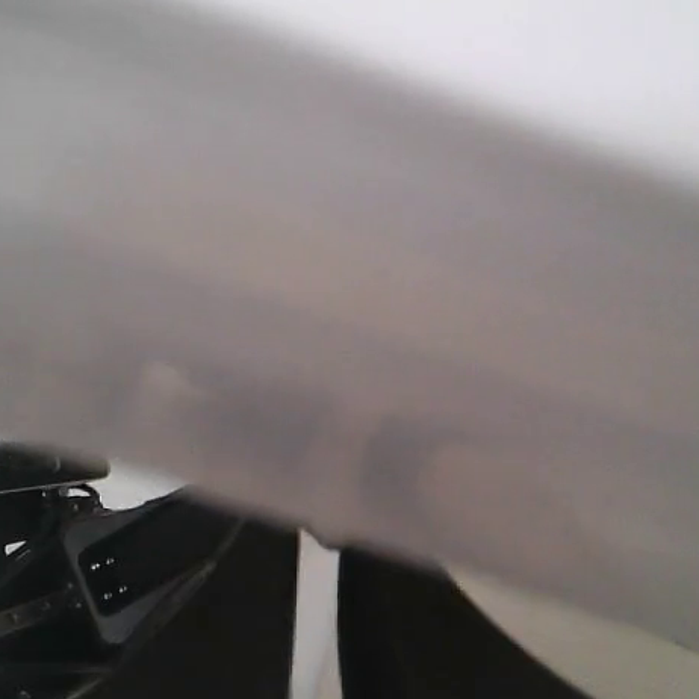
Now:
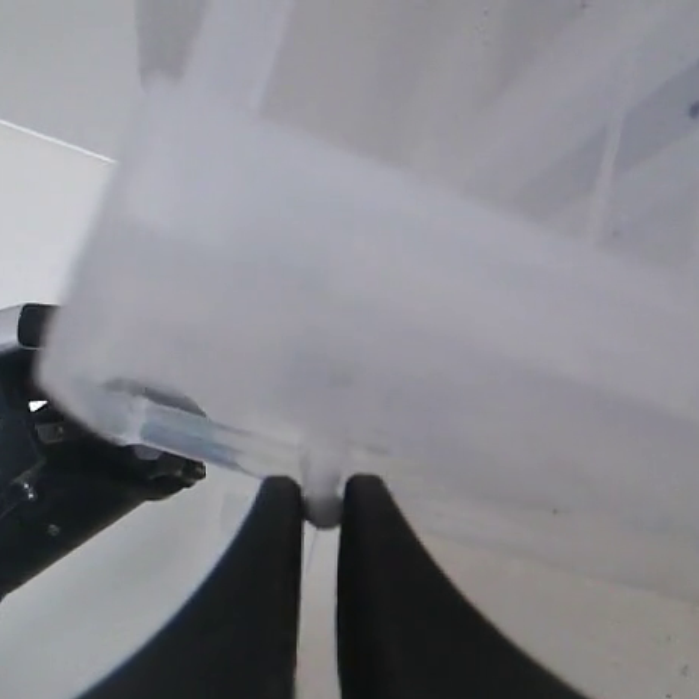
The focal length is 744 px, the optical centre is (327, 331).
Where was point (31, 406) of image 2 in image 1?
[7, 550]
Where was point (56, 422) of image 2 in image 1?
[9, 609]
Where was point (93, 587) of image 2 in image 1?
hidden
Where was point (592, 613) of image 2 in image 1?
out of view
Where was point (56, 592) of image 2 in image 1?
hidden
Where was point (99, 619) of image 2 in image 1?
hidden
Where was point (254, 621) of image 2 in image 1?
on the gripper
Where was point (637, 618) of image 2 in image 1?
out of view
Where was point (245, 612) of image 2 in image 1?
on the gripper
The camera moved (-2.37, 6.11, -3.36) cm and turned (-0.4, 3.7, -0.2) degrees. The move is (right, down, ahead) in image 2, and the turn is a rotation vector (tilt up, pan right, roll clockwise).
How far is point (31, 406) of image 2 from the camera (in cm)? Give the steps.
In image 1: (7, 550)
Lens distortion: small
Without the rotation = (7, 550) rotated by (0.4, -3.7, 0.2) degrees = (-52, 550)
Disparity in y = 550 - 406 = 144 px
Pixels from centre = 550 - 331 = 219 px
Depth = (focal length * move down - pixels from centre * move ahead) / disparity = (744 * 6.11 - 219 * (-3.36)) / 144 = (4545.84 - (-735.84)) / 144 = 5281.68 / 144 = 36.7 cm
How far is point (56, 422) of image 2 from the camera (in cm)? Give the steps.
In image 1: (9, 609)
Lens distortion: small
Without the rotation = (9, 609) rotated by (0.4, -3.7, 0.2) degrees = (-50, 610)
Disparity in y = 610 - 422 = 188 px
Pixels from centre = 610 - 331 = 279 px
Depth = (focal length * move down - pixels from centre * move ahead) / disparity = (744 * 6.11 - 279 * (-3.36)) / 188 = (4545.84 - (-937.44)) / 188 = 5483.28 / 188 = 29.2 cm
